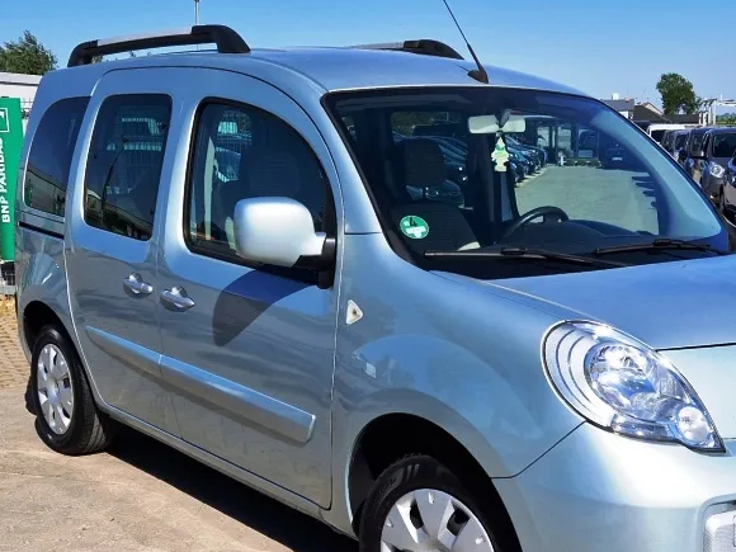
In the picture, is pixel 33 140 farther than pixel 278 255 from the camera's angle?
Yes

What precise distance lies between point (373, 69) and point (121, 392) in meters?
1.95

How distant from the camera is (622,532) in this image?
2.95 m

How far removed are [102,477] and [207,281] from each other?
1.80 meters

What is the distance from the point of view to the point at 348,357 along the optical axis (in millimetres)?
3704

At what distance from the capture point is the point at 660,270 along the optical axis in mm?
3669

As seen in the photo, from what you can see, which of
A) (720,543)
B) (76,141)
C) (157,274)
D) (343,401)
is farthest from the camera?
(76,141)

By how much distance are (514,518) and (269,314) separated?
50.7 inches

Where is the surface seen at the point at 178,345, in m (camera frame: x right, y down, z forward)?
(-0.75, 0.28, 4.60)

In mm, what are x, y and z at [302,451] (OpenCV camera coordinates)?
(-228, 613, 3993)

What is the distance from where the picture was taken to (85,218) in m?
5.35

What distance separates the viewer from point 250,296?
414cm

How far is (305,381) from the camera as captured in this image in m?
3.90

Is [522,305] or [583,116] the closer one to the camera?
[522,305]

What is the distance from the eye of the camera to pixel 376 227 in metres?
3.74

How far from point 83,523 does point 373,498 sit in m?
1.92

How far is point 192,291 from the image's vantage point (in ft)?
14.6

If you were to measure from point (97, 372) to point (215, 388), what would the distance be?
1.25 m

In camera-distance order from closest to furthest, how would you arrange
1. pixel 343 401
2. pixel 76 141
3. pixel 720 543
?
pixel 720 543, pixel 343 401, pixel 76 141

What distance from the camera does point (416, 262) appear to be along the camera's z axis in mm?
3629

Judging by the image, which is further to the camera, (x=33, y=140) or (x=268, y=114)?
(x=33, y=140)

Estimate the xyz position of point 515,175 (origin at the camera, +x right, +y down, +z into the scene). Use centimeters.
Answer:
(54, -37, 418)

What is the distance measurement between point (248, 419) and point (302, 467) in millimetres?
342
